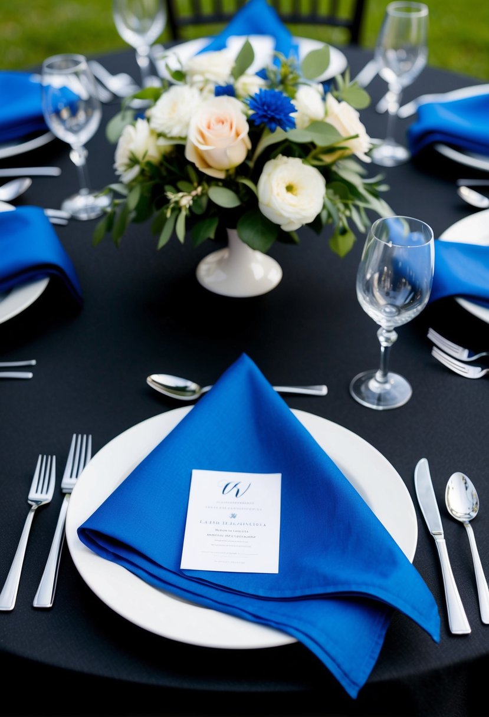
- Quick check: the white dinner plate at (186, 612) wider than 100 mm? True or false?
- True
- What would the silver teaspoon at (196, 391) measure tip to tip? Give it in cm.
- 17 cm
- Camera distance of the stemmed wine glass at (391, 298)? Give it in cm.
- 101 cm
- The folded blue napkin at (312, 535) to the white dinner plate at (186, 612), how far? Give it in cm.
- 12 cm
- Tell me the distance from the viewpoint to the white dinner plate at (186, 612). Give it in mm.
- 850 mm
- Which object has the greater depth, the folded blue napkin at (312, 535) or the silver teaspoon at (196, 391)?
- The silver teaspoon
